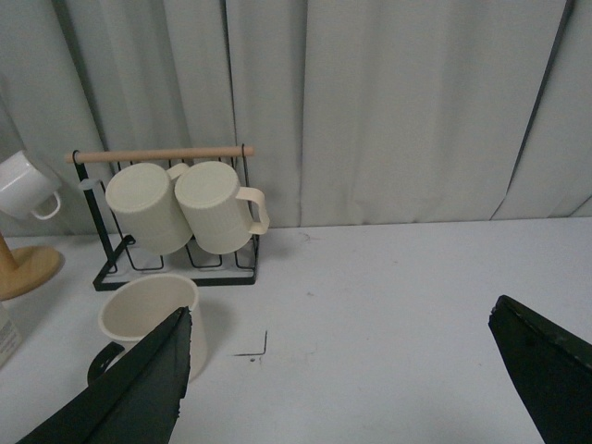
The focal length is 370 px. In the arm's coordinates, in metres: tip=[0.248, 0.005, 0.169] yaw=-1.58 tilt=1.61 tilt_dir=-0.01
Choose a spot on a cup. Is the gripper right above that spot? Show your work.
Cup: at (148, 319)
Going straight down, the gripper lands: below the picture
Offset right in the picture: about -0.175 m
Offset up in the picture: about 0.226 m
Picture right, in the arm's axes = (cos(yaw), sin(yaw)) = (cos(-1.58), sin(-1.58)) = (-0.009, -1.000)
Picture up, in the arm's axes = (-sin(yaw), cos(yaw)) = (1.000, -0.009)
Move = offset right * picture right + offset up * picture up = -0.175 * (-0.009, -1.000) + 0.226 * (1.000, -0.009) = (0.228, 0.173) m
Goal = tip + move = (0.248, 0.005) + (0.228, 0.173) = (0.476, 0.178) m
Length of the move = sqrt(0.228^2 + 0.173^2) = 0.286 m
Lined up (within 0.02 m)? 0.286 >= 0.02, so no
